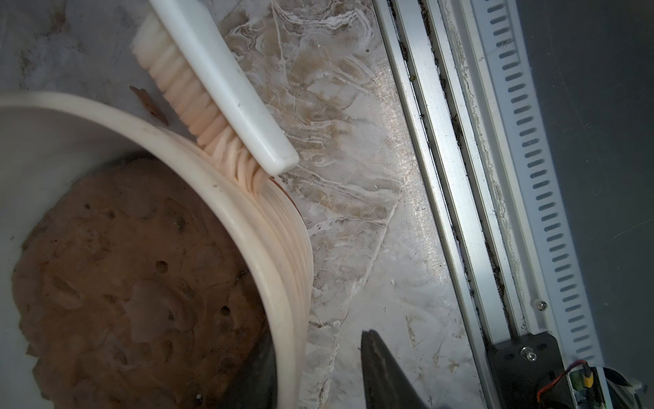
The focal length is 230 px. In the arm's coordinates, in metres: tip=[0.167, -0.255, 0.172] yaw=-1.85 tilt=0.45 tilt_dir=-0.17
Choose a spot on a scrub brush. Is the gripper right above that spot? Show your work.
Scrub brush: pixel (227, 84)
Spot straight below the gripper: (330, 257)
Offset right in the image: about -0.036 m
Offset up in the image: about 0.097 m
Image right, in the arm's axes = (cos(yaw), sin(yaw)) = (cos(-1.85), sin(-1.85)) = (-0.276, -0.961)
Image up, in the arm's axes = (-sin(yaw), cos(yaw)) = (0.961, -0.276)
Move = offset right * image right + offset up * image up = -0.036 * (-0.276, -0.961) + 0.097 * (0.961, -0.276) = (0.103, 0.008) m
Goal = tip + move = (0.167, -0.255) + (0.103, 0.008) = (0.270, -0.247) m
Length of the move = sqrt(0.103^2 + 0.008^2) = 0.103 m
Lined up (within 0.02 m)? 0.103 >= 0.02, so no
